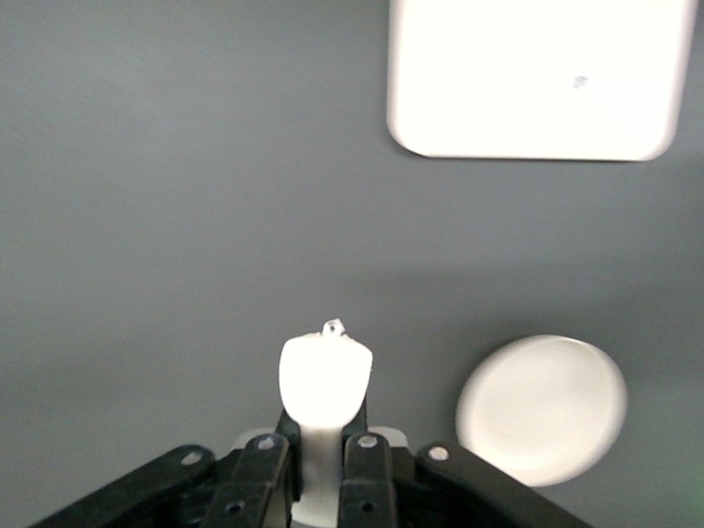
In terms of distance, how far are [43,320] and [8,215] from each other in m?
0.11

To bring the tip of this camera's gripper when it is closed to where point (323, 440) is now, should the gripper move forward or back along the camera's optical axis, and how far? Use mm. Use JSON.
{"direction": "back", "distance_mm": 37}

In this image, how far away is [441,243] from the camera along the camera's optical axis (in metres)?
0.47

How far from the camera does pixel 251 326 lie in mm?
466

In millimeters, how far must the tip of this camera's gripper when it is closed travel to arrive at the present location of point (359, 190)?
318

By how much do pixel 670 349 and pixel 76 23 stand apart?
29.28 inches

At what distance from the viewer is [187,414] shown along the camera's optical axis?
1.572ft

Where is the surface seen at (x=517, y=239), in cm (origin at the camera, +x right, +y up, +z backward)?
(18.2, 3.3, -47.9)

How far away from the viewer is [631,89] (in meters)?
0.45

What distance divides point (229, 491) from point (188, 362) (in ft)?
1.34

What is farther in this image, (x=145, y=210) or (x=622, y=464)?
(x=622, y=464)

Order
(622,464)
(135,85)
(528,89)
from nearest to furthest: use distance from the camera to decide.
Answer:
(135,85) → (528,89) → (622,464)

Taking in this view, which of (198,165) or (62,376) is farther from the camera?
(62,376)

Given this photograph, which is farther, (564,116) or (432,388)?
(432,388)

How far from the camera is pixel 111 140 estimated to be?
0.41 metres

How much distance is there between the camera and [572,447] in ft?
1.76

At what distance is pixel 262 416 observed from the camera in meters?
0.49

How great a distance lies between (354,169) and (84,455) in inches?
17.26

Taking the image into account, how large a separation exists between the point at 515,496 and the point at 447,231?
390mm

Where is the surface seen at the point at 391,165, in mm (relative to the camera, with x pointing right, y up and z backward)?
(37, 108, -446)

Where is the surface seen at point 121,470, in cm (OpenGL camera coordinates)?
(-26.8, -23.1, -48.5)

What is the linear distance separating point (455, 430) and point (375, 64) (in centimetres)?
42.9

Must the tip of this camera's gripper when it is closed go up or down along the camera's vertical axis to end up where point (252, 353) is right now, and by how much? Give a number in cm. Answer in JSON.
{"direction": "down", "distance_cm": 3.2}

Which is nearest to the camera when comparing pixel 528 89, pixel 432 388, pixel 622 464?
pixel 528 89

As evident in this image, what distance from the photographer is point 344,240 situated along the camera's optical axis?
1.500 feet

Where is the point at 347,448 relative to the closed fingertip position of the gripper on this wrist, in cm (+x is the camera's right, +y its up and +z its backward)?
(0.8, 1.3, 4.7)

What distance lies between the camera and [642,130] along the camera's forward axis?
0.46 meters
